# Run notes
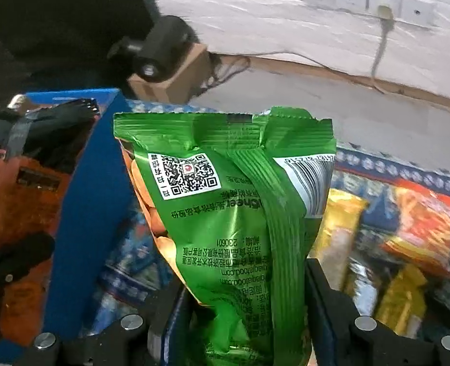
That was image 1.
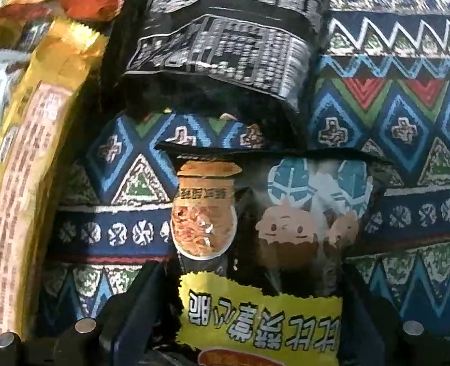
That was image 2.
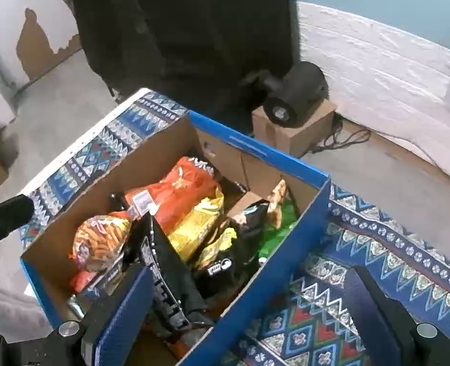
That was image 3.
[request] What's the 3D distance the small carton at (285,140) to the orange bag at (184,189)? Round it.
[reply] Approx. 0.57 m.
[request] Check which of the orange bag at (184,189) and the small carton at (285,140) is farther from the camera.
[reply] The small carton.
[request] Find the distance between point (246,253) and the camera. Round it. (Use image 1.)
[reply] Approx. 0.08 m.
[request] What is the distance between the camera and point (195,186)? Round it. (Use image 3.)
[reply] Approx. 0.37 m.
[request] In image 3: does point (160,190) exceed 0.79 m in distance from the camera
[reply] Nope.
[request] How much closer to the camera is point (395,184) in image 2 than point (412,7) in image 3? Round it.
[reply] 0.41 m.
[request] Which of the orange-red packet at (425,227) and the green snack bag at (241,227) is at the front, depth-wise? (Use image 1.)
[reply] The green snack bag.
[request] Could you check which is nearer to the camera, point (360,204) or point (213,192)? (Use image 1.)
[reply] Point (213,192).
